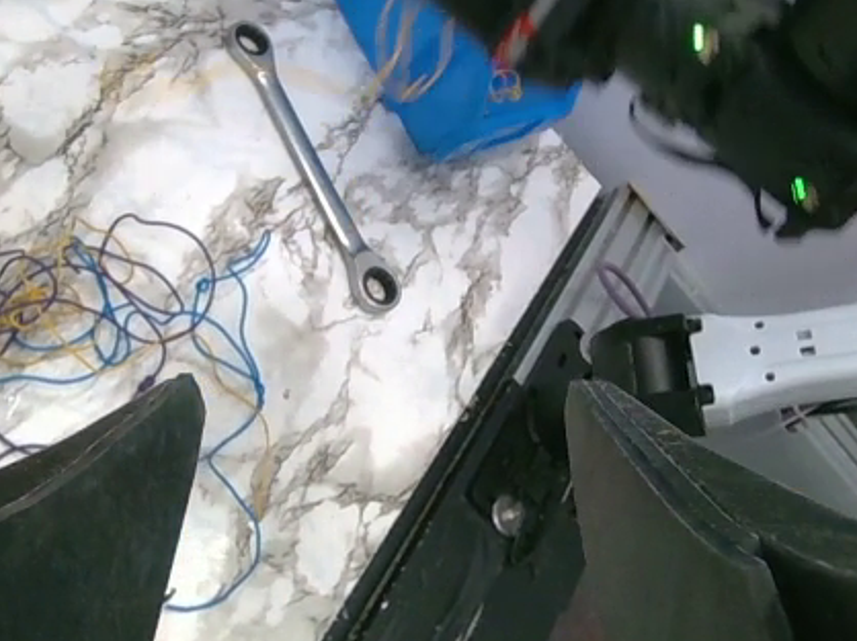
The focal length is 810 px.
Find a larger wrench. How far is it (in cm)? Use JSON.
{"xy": [374, 285], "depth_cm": 57.0}
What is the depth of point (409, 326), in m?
0.578
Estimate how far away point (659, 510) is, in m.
0.101
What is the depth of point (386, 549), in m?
0.503
